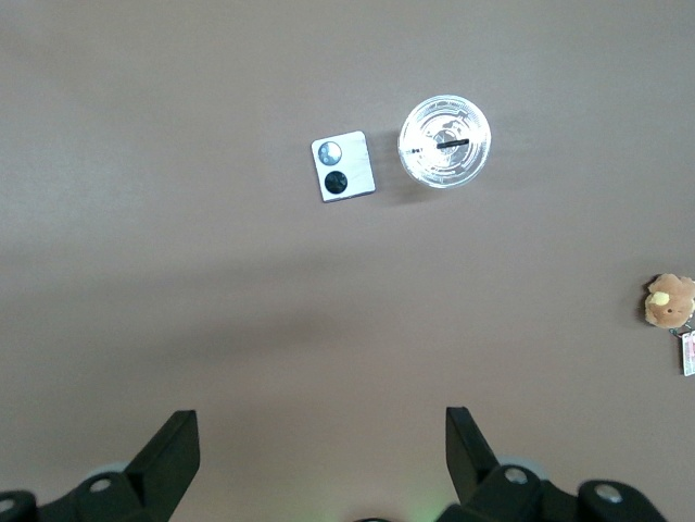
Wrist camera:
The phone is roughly 7.4 centimeters across.
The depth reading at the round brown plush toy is 58.8 centimeters.
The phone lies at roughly 58.8 centimeters from the camera.
